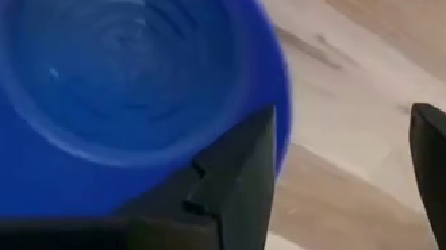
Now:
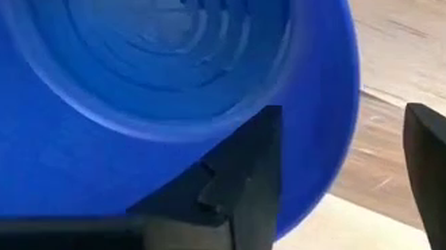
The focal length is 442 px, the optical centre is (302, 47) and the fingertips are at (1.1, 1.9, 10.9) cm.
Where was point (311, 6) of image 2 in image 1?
[255, 58]
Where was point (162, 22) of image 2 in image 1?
[131, 66]
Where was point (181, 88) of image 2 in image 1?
[141, 124]
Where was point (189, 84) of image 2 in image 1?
[148, 121]
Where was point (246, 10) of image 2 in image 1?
[201, 57]
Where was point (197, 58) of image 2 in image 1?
[158, 99]
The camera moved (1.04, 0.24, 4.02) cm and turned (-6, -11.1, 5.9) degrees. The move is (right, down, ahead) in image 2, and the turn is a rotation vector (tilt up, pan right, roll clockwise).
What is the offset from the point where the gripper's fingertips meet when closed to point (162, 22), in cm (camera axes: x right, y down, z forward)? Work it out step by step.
Same point in image 1: (131, 66)
Lens distortion: small
Without the rotation = (131, 66) rotated by (6, 11.1, -5.9) degrees = (224, 32)
Parallax in x = 224 - 162 = 62 px
Pixels from centre = 224 - 302 = -78 px
Depth = (focal length × move right - pixels from centre × move ahead) / parallax = (442 × 1.04 - (-78) × 4.02) / 62 = (459.68 - (-313.56)) / 62 = 773.24 / 62 = 12.5 cm
Right of the camera = (x - centre x) × depth / focal length = (162 - 302) × 12.5 / 442 = -4.0 cm
Down from the camera = (y - centre y) × depth / focal length = (22 - 47) × 12.5 / 442 = -0.7 cm
Offset = (right, down, depth) - fingertips = (-4.0, -0.7, 12.5) - (1.1, 1.9, 10.9) = (-5.1, -2.6, 1.6) cm
Would closing now pinch that exact spot? no
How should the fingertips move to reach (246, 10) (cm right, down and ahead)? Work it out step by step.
Same point in image 1: (201, 57)
Lens distortion: small
Without the rotation = (201, 57) rotated by (6, 11.1, -5.9) degrees = (287, 17)
Parallax in x = 287 - 246 = 41 px
Pixels from centre = 287 - 302 = -15 px
Depth = (focal length × move right - pixels from centre × move ahead) / parallax = (442 × 1.04 - (-15) × 4.02) / 41 = (459.68 - (-60.3)) / 41 = 519.98 / 41 = 12.7 cm
Right of the camera = (x - centre x) × depth / focal length = (246 - 302) × 12.7 / 442 = -1.6 cm
Down from the camera = (y - centre y) × depth / focal length = (10 - 47) × 12.7 / 442 = -1.1 cm
Offset = (right, down, depth) - fingertips = (-1.6, -1.1, 12.7) - (1.1, 1.9, 10.9) = (-2.7, -3.0, 1.8) cm
Would closing now pinch that exact spot? no
